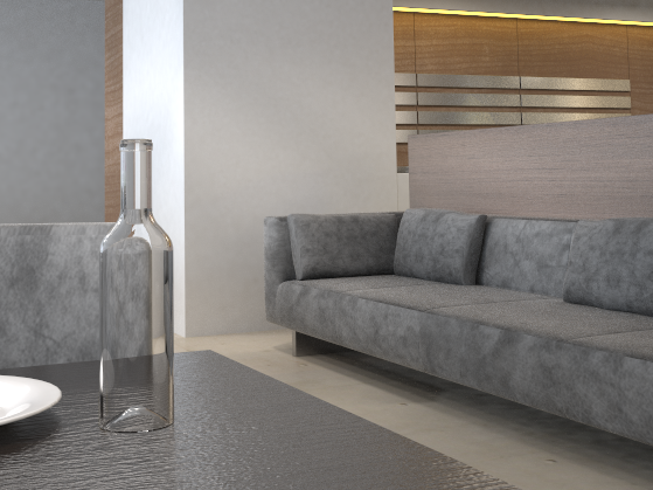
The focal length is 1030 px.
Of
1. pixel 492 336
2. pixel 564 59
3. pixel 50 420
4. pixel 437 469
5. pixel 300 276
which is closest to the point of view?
pixel 437 469

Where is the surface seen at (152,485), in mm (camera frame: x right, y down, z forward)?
(-97, 133, 606)

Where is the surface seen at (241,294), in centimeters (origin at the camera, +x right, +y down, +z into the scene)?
(-45, 25, 552)

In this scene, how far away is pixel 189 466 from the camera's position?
0.64m

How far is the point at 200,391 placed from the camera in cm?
86

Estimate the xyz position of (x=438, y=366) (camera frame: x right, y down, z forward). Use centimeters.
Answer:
(37, 40, 354)

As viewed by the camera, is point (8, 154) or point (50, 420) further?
point (8, 154)

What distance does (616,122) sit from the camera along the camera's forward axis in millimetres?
3858

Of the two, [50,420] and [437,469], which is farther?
[50,420]

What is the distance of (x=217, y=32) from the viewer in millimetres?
5381

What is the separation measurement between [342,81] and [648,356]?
11.0 feet

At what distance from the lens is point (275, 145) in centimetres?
555

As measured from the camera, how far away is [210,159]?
5405 mm

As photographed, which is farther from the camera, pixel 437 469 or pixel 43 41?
pixel 43 41

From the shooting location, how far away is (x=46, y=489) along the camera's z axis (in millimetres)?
603

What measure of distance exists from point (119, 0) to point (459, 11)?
7.99 ft

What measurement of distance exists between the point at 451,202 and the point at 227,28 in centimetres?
154

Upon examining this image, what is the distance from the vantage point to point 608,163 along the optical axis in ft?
12.9

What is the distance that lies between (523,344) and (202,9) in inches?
117

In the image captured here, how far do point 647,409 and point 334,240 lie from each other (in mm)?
2335

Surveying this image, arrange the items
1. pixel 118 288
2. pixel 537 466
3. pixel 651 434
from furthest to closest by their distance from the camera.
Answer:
1. pixel 537 466
2. pixel 651 434
3. pixel 118 288

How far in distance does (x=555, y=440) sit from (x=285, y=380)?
1313 millimetres

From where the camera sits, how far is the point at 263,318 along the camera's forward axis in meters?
5.58
